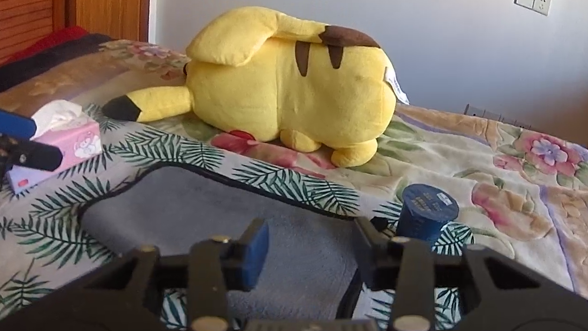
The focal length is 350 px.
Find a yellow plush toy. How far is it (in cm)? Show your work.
Position in the image: (270, 75)
Opposite edges: (245, 131), (272, 9)
Span in pixels = sqrt((272 - 245)^2 + (131 - 9)^2) = 125 px
Physical span ≈ 21.2 cm
Distance = focal length * physical span / span in pixels = 350 * 21.2 / 125 = 59.4 cm
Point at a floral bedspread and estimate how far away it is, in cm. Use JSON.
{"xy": [520, 186], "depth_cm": 57.0}
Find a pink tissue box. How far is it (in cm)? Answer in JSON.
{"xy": [79, 142], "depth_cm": 38.5}
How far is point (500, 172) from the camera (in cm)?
61.0
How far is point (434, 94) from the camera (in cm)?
145.8
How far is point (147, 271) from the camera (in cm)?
7.4
